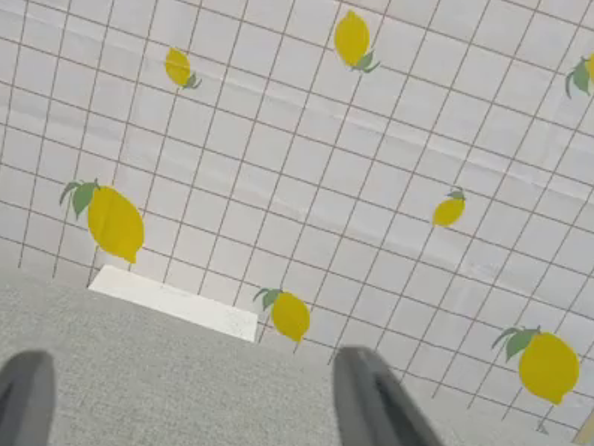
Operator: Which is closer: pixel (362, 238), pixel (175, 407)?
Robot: pixel (175, 407)
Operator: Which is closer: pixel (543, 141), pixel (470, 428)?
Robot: pixel (470, 428)
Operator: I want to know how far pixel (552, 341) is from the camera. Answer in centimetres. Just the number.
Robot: 99.3
